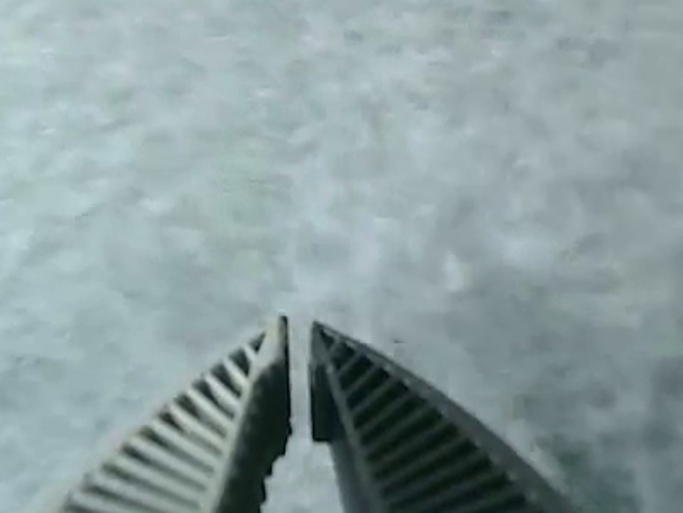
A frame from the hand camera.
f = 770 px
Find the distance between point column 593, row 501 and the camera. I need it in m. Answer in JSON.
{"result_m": 0.157}

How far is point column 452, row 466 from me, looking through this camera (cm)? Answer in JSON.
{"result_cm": 9.1}

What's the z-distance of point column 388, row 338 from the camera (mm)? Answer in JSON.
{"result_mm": 183}

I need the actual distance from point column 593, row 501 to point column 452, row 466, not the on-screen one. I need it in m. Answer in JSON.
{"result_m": 0.080}

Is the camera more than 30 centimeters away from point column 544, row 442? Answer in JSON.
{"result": false}

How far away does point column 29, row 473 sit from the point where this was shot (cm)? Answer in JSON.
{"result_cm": 20.1}

